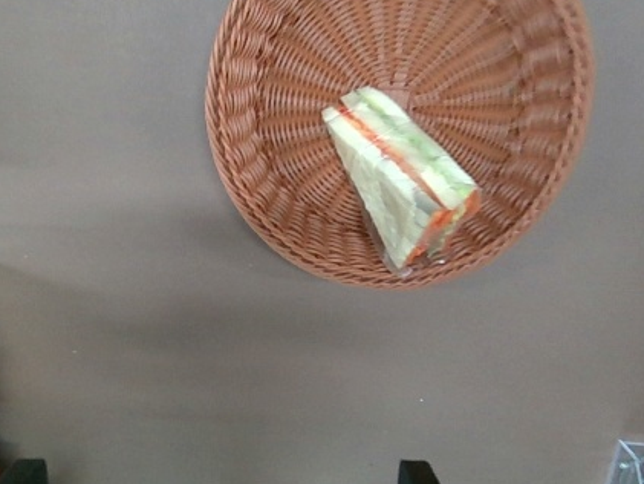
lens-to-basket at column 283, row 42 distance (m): 0.497
